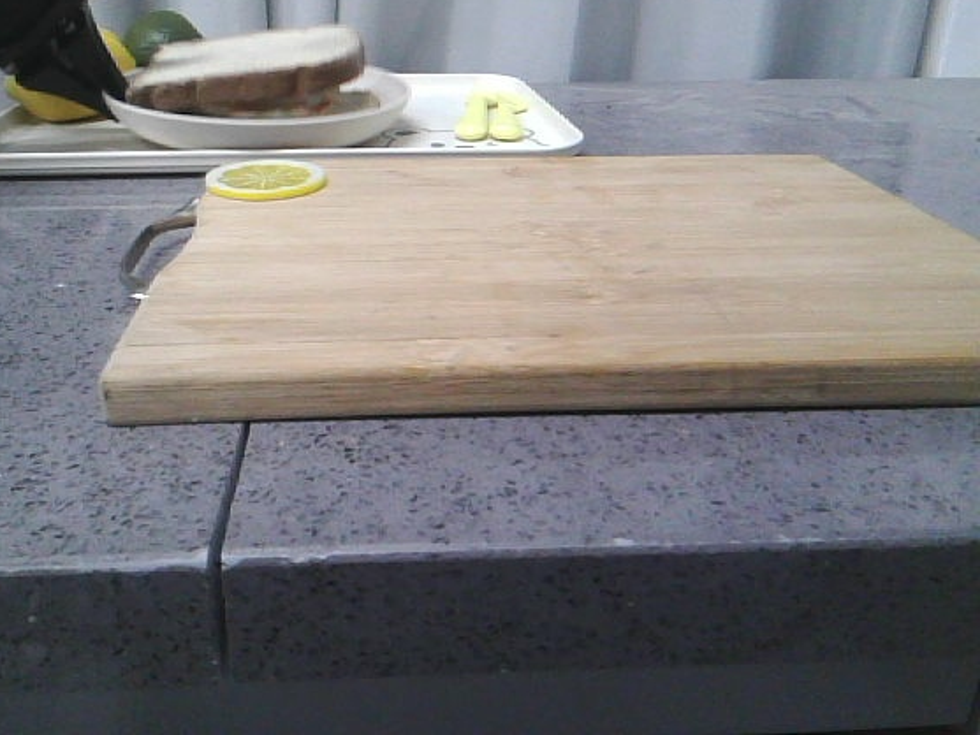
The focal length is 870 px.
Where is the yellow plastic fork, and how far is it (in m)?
(470, 127), 0.563 m
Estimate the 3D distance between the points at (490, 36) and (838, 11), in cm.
34.3
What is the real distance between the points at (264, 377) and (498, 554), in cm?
8.6
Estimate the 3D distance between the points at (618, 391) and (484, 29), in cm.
64.0
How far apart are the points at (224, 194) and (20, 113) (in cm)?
28.7
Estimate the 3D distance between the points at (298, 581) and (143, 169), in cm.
34.0
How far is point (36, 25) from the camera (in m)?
0.487
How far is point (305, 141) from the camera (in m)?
0.494
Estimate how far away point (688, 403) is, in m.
0.261
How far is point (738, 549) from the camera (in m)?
0.210
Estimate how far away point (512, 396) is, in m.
0.256
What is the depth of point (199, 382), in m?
0.250
